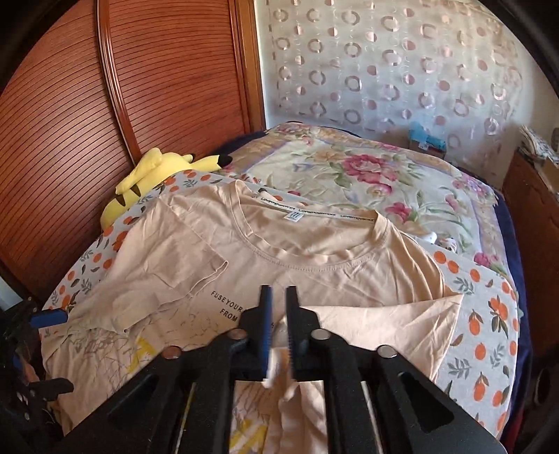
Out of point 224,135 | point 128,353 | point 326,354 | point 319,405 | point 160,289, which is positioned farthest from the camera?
point 224,135

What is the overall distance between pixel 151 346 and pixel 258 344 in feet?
0.523

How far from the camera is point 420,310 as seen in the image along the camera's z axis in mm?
167

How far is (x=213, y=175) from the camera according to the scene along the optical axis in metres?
0.368

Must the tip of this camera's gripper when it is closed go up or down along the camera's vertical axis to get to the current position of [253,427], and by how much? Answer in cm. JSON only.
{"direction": "down", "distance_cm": 10.6}

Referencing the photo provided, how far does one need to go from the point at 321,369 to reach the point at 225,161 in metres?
0.749

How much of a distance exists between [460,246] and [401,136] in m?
1.354

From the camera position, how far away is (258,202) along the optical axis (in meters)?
0.283

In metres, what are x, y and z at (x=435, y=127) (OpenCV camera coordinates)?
(1.266, -0.903, 1.229)

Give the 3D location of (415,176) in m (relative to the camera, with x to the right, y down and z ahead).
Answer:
(0.608, -0.279, 0.790)

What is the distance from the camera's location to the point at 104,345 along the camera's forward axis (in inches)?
6.29

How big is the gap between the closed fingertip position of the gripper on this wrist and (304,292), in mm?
76

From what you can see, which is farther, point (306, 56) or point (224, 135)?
point (306, 56)

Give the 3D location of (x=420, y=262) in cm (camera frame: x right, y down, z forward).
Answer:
(15.9, 2.5, 20.4)

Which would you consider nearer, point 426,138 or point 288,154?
point 288,154

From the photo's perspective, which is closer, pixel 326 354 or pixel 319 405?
pixel 326 354

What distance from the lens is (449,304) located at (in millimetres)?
163

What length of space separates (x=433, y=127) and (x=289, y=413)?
1.964 metres

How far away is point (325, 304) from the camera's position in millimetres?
189

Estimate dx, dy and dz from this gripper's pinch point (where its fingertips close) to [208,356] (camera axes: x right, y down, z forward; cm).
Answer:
(-2.5, 0.4, -6.4)

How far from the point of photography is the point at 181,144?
815 mm

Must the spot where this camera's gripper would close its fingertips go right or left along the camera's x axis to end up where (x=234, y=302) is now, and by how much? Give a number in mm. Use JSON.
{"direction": "left", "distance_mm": 41}

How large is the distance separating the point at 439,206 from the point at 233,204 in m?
0.780

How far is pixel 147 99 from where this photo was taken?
57.8 centimetres

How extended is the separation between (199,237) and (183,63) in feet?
2.828

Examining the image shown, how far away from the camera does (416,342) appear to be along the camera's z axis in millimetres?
149

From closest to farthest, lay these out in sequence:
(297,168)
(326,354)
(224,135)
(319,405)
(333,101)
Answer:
1. (326,354)
2. (319,405)
3. (297,168)
4. (224,135)
5. (333,101)
